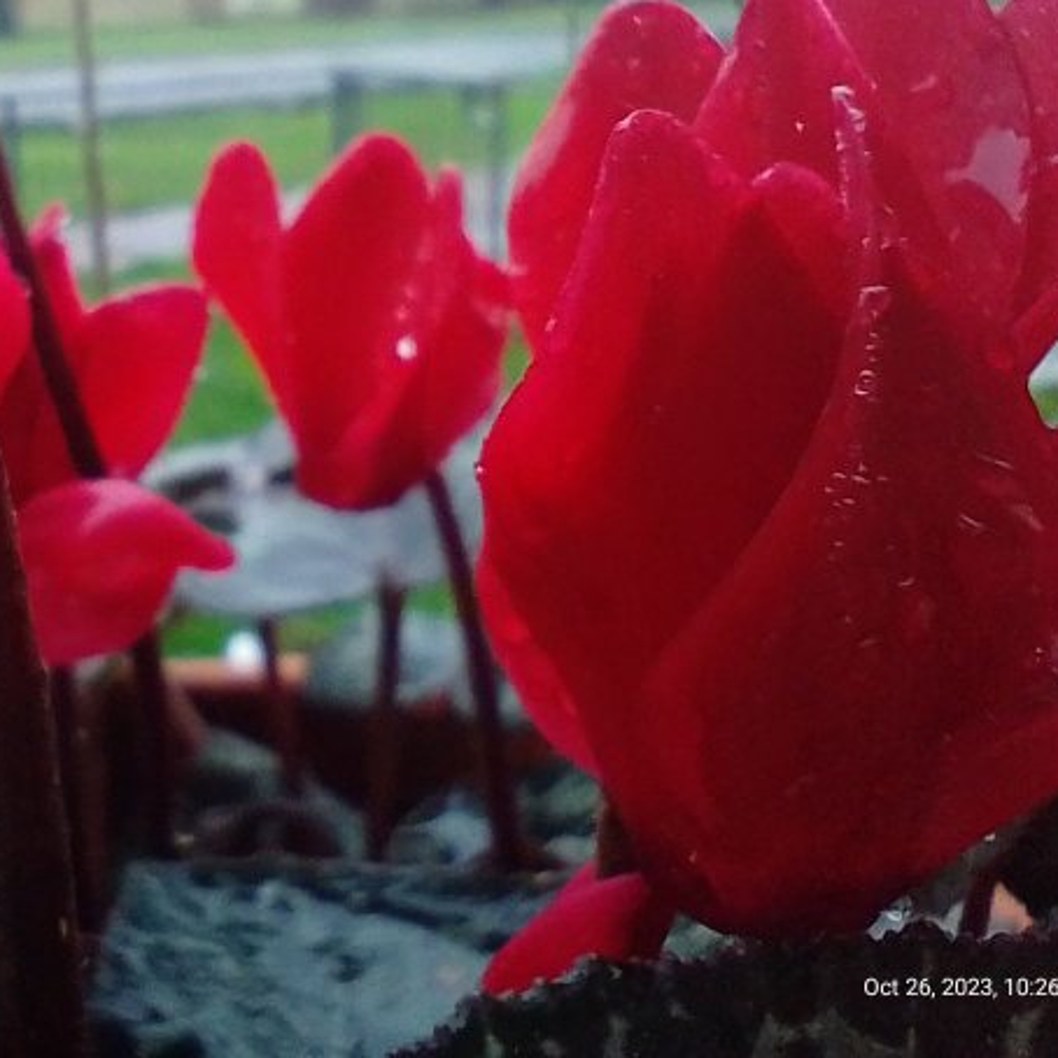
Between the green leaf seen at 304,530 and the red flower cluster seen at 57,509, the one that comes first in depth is the red flower cluster.
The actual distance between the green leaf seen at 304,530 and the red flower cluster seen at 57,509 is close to 4.6 in.
